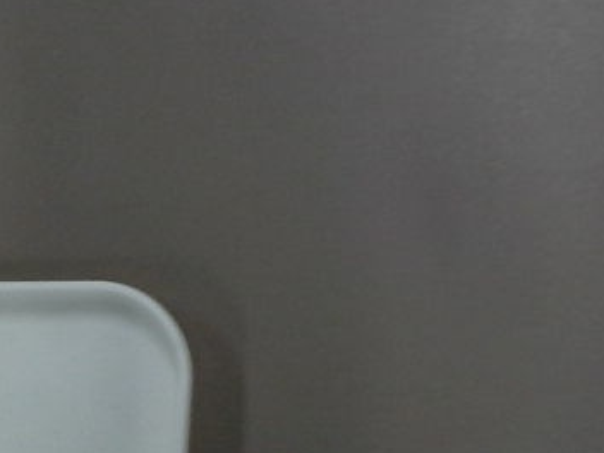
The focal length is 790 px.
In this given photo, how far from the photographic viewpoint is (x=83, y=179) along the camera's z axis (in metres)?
0.31

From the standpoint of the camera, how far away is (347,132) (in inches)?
11.61

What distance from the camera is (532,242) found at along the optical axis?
0.28 meters

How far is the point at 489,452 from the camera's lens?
272 millimetres

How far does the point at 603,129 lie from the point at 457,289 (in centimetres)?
8.0

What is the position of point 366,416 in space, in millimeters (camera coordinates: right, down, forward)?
(23, 67, 279)

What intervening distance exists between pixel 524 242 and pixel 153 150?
5.56 inches

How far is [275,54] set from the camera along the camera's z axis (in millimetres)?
303

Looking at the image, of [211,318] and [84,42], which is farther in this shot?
[84,42]

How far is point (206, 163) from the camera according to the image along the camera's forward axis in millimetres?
300

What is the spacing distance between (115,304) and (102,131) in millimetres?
66

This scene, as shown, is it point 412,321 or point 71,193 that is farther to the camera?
point 71,193

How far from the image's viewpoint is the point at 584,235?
0.911 ft

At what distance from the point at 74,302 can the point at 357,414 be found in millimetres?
109

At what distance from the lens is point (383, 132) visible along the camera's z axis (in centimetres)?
29.3

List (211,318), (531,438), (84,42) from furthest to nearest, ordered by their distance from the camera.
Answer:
(84,42) → (211,318) → (531,438)

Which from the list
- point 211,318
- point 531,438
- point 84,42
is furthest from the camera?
point 84,42

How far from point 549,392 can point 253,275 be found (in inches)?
4.47

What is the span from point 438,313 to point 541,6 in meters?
0.12

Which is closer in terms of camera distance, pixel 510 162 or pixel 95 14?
pixel 510 162

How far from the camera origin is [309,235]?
29.1 cm

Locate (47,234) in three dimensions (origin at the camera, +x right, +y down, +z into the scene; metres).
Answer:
(-0.092, 0.003, 0.304)

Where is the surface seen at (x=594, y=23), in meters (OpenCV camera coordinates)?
(0.110, -0.077, 0.288)
